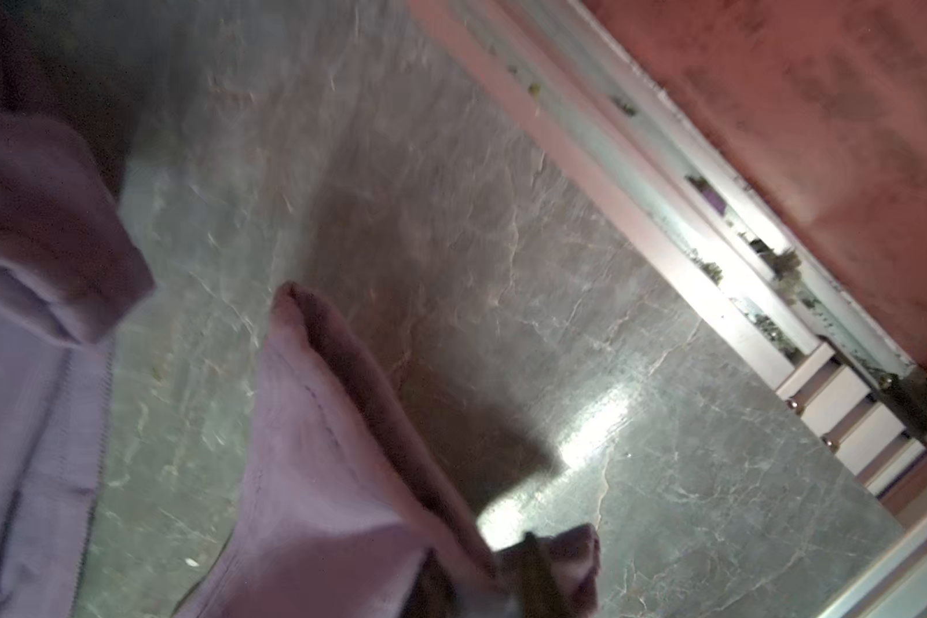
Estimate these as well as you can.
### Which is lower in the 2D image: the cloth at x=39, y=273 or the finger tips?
the finger tips

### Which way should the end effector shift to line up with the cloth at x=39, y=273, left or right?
left

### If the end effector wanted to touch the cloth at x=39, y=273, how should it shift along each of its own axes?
13.7 cm to the left, 5.2 cm up, 5.3 cm forward

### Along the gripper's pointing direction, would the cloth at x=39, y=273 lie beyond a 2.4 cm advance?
yes

